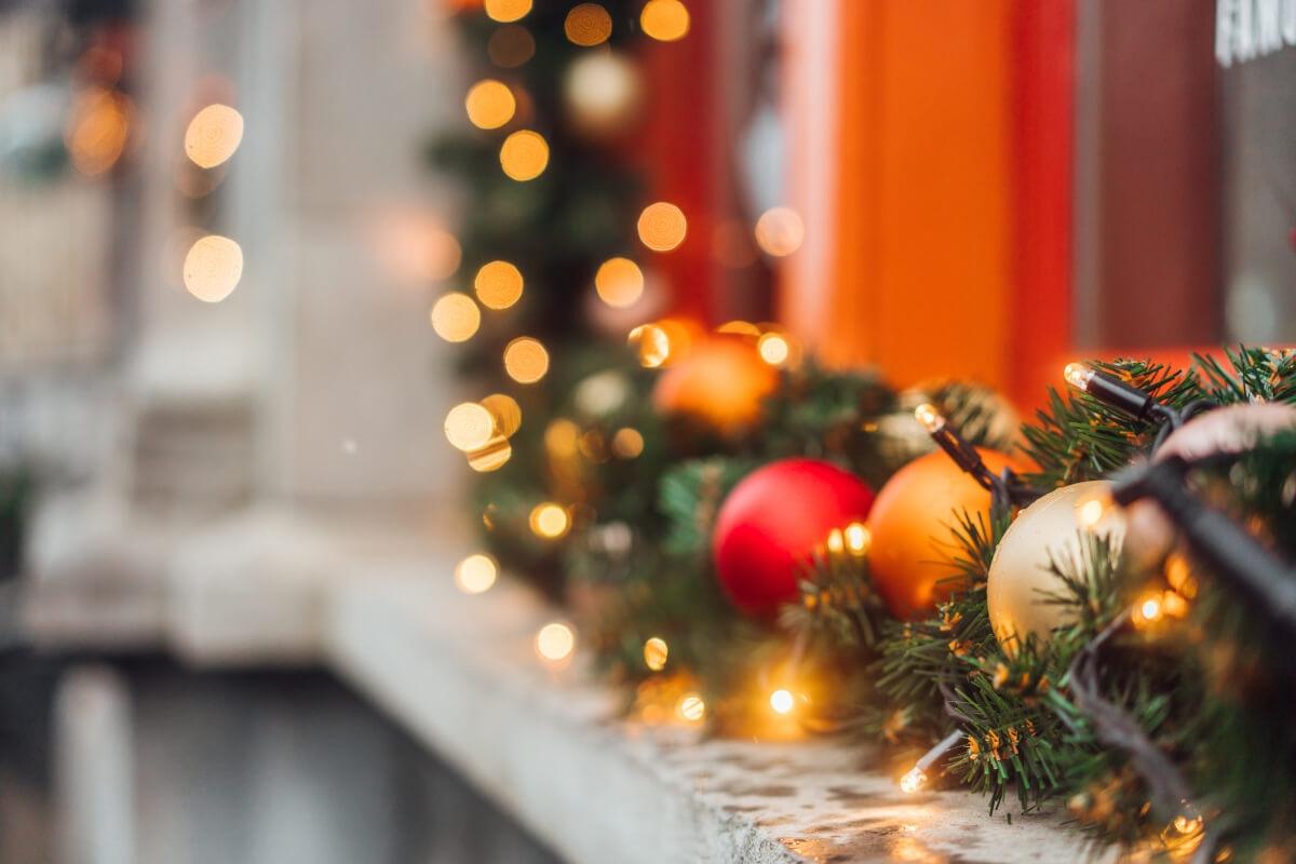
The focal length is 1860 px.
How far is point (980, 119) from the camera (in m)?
1.311
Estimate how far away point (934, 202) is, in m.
1.328
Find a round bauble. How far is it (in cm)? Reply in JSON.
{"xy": [1037, 556], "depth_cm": 71.3}
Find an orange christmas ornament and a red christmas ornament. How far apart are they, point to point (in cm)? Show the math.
Orange christmas ornament: at (922, 528), depth ≈ 82.1 cm
Red christmas ornament: at (780, 527), depth ≈ 91.1 cm
Gap in the image plane ≈ 5.7 cm
Depth gap = 91.1 - 82.1 = 9.0 cm
Straight-line distance = sqrt(gap in the image plane^2 + depth gap^2) = sqrt(5.7^2 + 9.0^2) = 10.7 cm
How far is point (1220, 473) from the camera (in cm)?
63.6
